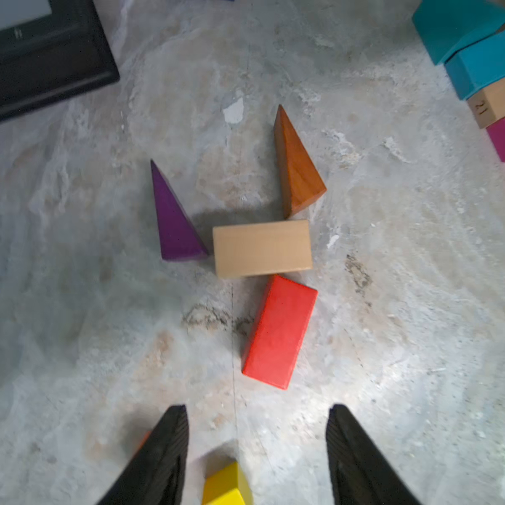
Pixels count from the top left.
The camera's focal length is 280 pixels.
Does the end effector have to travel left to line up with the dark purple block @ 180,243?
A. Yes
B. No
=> A. Yes
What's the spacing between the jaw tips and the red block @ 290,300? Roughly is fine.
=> 3in
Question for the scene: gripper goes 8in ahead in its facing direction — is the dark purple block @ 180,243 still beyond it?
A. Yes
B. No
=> B. No
